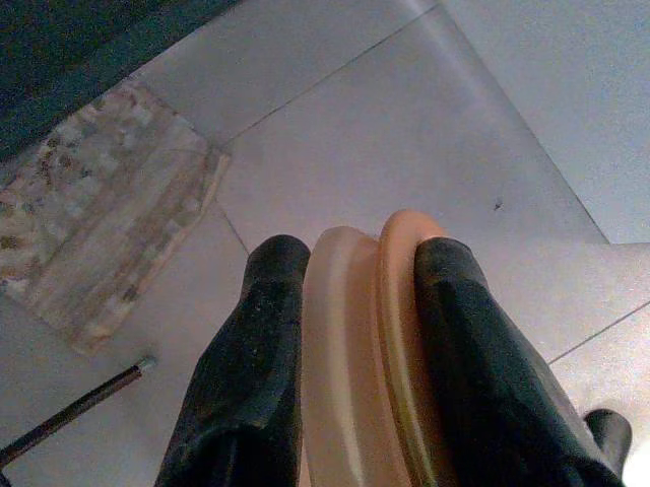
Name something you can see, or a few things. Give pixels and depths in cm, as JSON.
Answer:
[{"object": "pale tiled floor", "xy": [335, 131], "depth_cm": 68.6}, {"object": "thin dark rod", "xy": [72, 410], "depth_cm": 60.8}]

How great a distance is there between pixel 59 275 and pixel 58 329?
0.091 meters

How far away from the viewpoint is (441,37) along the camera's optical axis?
0.678 meters

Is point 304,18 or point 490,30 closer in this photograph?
point 490,30

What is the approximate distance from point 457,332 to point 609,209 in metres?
0.664

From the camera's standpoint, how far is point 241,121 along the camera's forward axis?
0.697 m

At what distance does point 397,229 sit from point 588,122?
0.558 metres

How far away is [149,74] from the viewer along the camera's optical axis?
2.301 feet

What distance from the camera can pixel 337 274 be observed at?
8.4cm

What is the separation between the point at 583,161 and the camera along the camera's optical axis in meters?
0.590

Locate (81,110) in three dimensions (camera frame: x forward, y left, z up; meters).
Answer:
(0.695, 0.413, 0.223)

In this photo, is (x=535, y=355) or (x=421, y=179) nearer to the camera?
(x=535, y=355)

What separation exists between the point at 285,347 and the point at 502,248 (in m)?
0.653

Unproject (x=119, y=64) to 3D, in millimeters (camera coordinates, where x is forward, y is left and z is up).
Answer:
(675, 340, 292)

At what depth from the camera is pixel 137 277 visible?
2.278ft

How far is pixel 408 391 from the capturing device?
0.211 feet

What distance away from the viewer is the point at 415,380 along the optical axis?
0.215 ft
